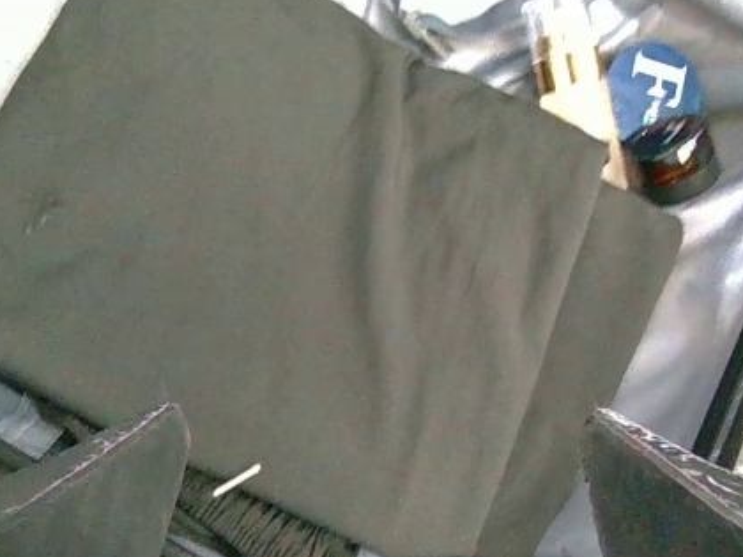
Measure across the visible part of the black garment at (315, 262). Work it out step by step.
Real span ~ 27.3 cm
Edge pixels: (4, 107), (539, 374)
Span in pixels = sqrt((539 - 4)**2 + (374 - 107)**2) = 598 px
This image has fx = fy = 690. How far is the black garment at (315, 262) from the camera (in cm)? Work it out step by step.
Distance = focal length * real span / span in pixels = 690 * 27.3 / 598 = 31.5 cm
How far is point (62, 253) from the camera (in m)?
0.286
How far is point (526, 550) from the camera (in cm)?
33.4
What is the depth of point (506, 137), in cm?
35.4
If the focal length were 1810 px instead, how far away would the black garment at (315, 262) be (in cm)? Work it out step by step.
Distance = focal length * real span / span in pixels = 1810 * 27.3 / 598 = 82.6 cm
